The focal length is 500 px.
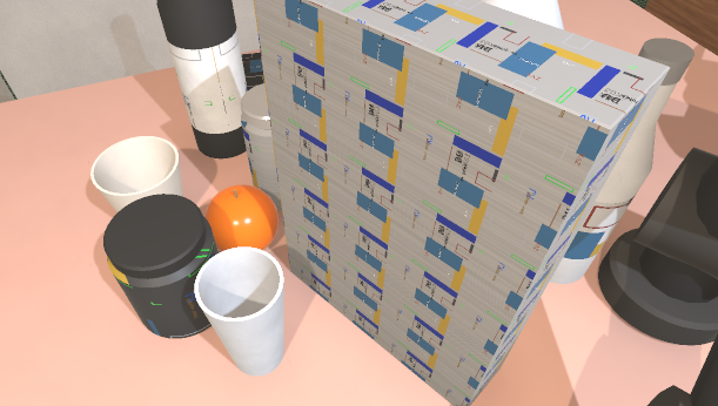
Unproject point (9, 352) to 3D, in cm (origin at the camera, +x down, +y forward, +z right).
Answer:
(14.0, 43.3, -32.7)

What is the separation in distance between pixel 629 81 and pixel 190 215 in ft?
1.042

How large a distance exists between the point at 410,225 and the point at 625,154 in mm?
187

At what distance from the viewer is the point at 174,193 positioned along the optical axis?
19.71 inches

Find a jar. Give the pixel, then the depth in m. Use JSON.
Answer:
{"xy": [161, 261], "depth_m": 0.374}

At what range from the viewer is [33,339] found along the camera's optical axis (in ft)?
1.452

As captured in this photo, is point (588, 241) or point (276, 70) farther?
point (588, 241)

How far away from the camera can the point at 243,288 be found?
411mm

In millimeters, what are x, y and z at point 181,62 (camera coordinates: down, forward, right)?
(-149, 526, -190)

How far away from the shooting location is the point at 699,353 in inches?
18.20

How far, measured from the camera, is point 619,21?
0.852 m

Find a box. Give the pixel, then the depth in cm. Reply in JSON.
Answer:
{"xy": [434, 154], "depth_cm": 26.9}

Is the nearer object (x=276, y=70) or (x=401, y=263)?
(x=276, y=70)

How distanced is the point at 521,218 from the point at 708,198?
0.211 metres

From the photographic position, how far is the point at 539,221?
24.6 cm

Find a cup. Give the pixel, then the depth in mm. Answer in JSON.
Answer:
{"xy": [136, 170], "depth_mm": 537}

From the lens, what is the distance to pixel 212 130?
1.927 feet

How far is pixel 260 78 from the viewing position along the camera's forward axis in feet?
2.265

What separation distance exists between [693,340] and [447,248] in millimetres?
292
